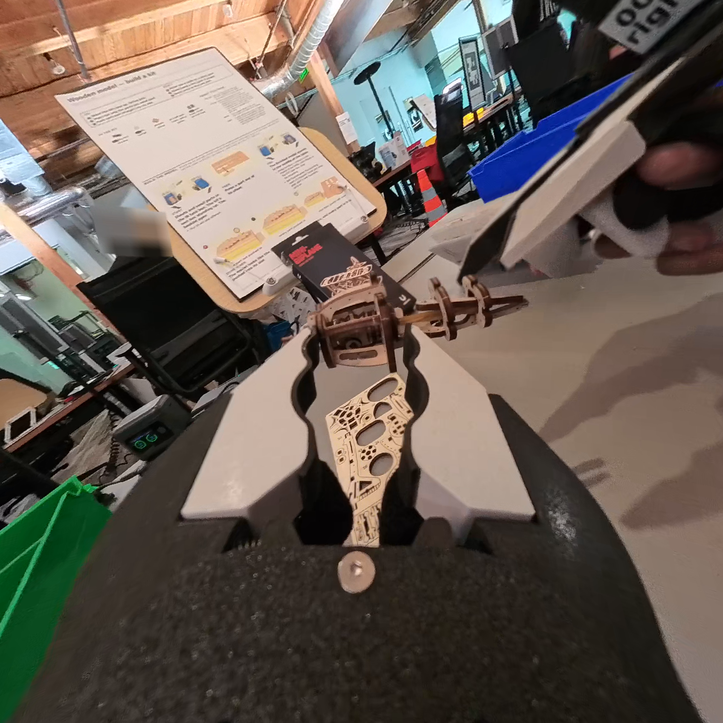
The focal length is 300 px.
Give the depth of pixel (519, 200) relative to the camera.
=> Approximately 6.8 inches.
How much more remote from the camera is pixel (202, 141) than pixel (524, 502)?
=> Estimated 17.1 inches.
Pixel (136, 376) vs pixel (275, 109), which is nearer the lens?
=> Going with pixel (275, 109).
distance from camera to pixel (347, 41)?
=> Close to 181.3 inches.
